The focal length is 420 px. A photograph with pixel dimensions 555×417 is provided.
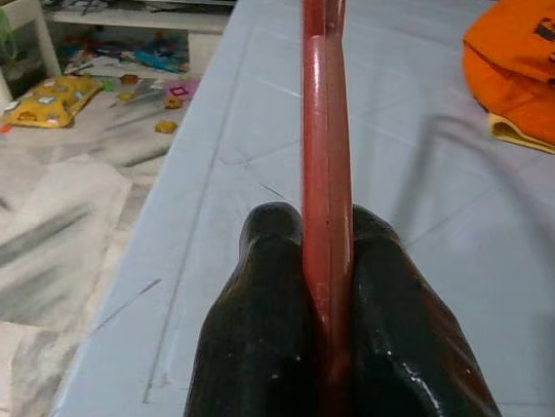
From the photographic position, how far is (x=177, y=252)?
0.20 meters

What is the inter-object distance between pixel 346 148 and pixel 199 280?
130 millimetres

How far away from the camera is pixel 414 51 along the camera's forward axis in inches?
18.14

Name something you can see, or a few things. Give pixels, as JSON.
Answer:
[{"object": "pink hanger", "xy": [324, 158]}]

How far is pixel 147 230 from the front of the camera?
0.703 ft

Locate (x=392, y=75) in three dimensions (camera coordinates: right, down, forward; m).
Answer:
(0.112, -0.130, 0.400)

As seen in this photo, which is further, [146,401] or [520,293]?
[520,293]

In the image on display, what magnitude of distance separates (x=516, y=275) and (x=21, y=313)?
1086 millimetres

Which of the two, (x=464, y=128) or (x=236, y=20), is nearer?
(x=464, y=128)

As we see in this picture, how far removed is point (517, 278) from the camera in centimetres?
20.3

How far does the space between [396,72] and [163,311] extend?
33.3 centimetres

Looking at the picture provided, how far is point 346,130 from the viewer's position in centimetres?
8.2

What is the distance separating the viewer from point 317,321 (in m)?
0.07

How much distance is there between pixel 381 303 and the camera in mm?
60

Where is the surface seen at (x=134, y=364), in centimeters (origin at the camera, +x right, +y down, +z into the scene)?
(-5.4, 5.9, 16.1)

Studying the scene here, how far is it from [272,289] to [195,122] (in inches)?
10.12

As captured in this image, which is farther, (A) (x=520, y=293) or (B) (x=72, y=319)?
(B) (x=72, y=319)

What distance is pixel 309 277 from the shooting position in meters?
0.07
